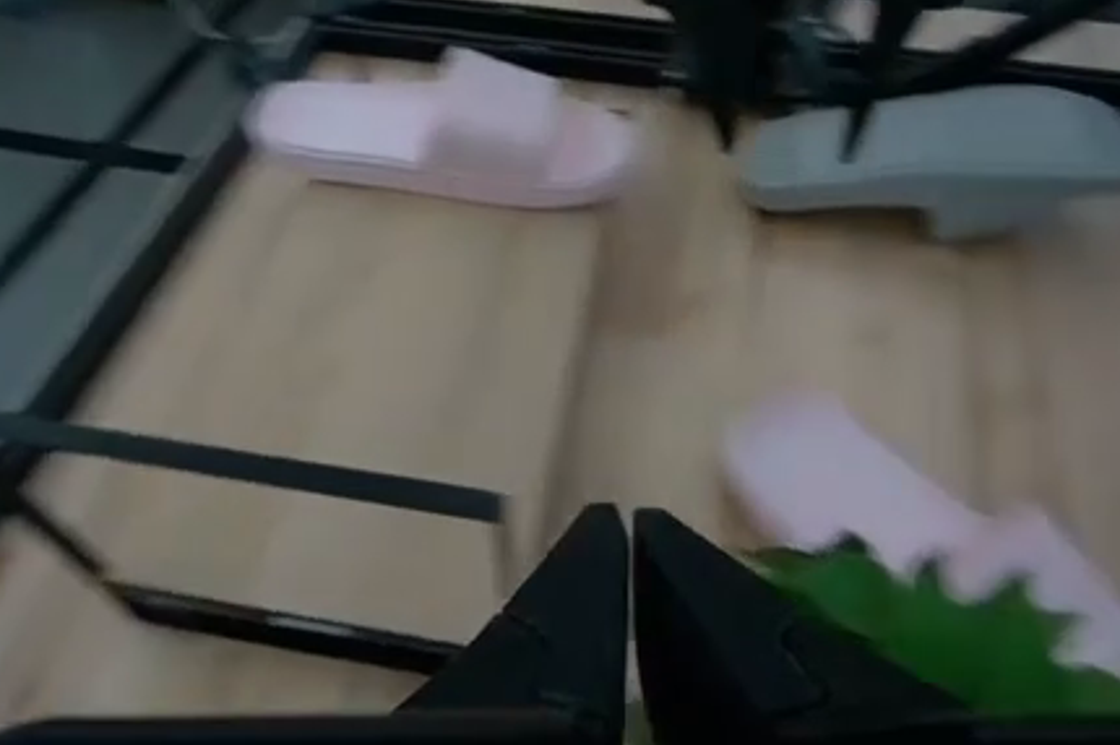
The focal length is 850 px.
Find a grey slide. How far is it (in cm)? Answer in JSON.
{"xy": [978, 154], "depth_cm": 54.6}
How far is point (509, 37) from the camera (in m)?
0.728
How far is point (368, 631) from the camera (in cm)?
38.1
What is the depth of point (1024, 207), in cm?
55.0
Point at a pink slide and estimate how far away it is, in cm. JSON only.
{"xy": [475, 136], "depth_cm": 51.3}
